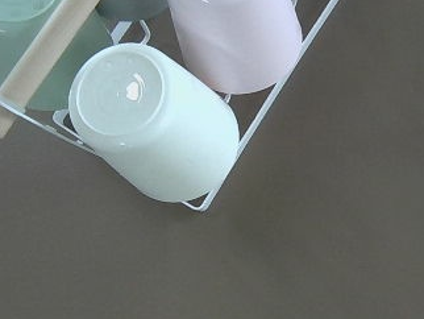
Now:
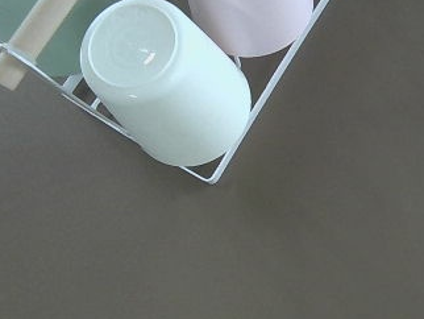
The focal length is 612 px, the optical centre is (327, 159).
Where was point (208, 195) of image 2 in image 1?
[199, 223]
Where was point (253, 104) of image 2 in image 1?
[241, 136]
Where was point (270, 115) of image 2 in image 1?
[259, 144]
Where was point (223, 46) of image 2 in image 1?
[211, 85]
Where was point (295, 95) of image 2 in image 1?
[285, 124]
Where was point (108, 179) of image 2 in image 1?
[99, 206]
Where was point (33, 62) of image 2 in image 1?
[22, 110]
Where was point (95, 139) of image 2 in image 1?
[87, 165]
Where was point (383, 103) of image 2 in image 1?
[372, 133]
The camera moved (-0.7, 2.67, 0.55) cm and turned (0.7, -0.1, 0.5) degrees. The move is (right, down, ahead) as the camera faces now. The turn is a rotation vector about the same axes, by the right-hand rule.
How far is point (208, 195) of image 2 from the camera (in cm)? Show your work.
Same point in image 1: (199, 223)
Lens distortion: small
Corrected for the turn = (199, 223) rotated by (-0.7, 0.1, -0.5) degrees = (201, 232)
Parallax in y = 232 - 195 = 37 px
Pixels from centre = 232 - 159 = 73 px
Depth = (focal length * move down - pixels from centre * move ahead) / parallax = (612 * 2.67 - 73 * 0.55) / 37 = (1634.04 - 40.15) / 37 = 1593.89 / 37 = 43.1 cm
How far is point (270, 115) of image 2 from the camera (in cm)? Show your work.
Same point in image 1: (259, 144)
Lens distortion: small
Corrected for the turn = (259, 144) rotated by (-0.7, 0.1, -0.5) degrees = (260, 152)
Parallax in y = 152 - 115 = 37 px
Pixels from centre = 152 - 159 = -7 px
Depth = (focal length * move down - pixels from centre * move ahead) / parallax = (612 * 2.67 - (-7) * 0.55) / 37 = (1634.04 - (-3.85)) / 37 = 1637.89 / 37 = 44.3 cm
